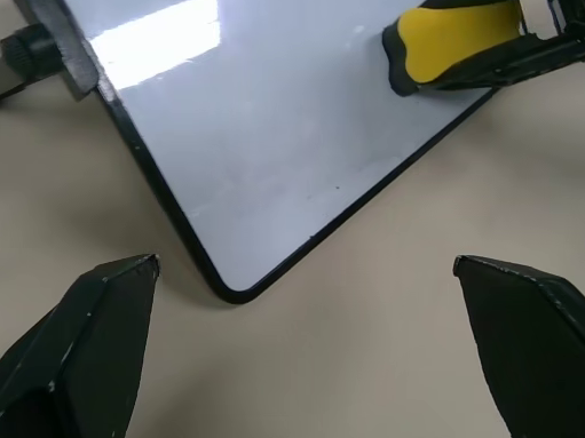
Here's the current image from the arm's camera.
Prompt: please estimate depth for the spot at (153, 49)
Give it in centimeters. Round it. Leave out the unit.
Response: 12

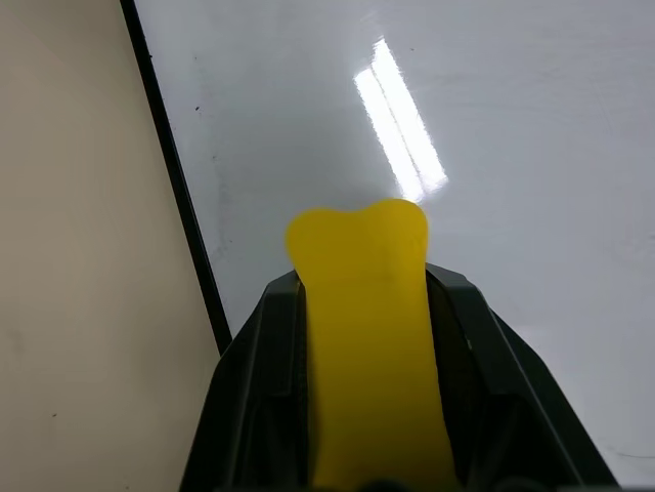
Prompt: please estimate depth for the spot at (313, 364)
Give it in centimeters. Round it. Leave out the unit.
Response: 8

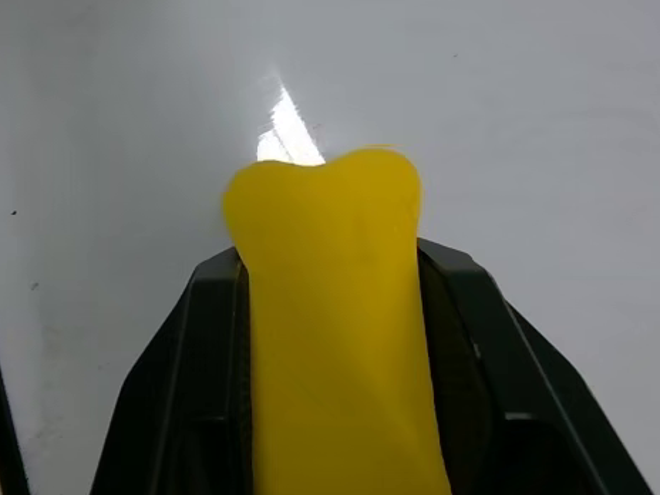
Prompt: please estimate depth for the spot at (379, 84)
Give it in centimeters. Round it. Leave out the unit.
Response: 13

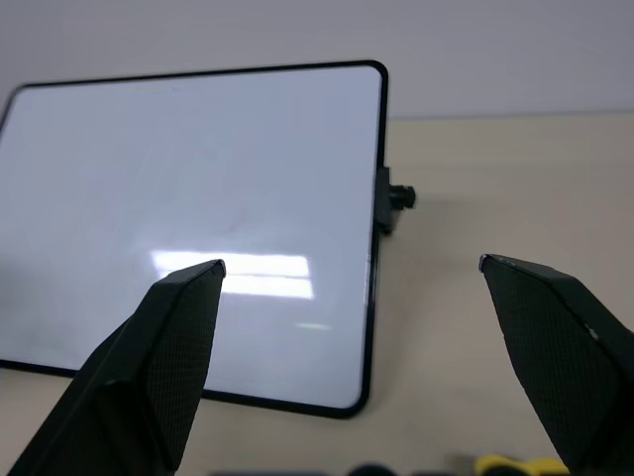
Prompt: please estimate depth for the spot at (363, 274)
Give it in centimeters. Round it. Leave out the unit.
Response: 20

